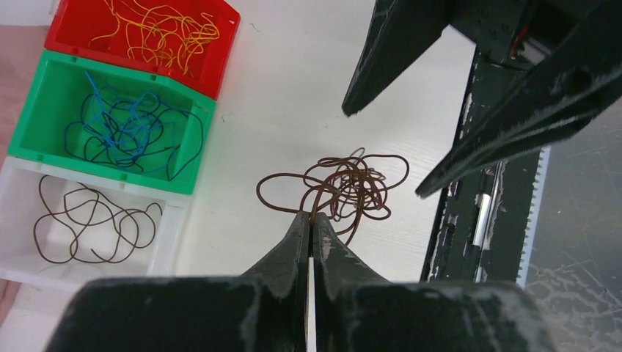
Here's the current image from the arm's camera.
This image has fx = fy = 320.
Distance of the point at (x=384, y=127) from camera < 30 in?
Yep.
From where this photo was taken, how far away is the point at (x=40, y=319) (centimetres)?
38.5 cm.
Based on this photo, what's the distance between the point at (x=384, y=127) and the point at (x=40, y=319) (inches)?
19.5 in.
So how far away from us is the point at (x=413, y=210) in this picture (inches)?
16.5 in.
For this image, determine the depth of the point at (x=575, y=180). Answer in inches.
17.0 in.
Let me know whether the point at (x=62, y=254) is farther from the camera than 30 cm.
Yep.
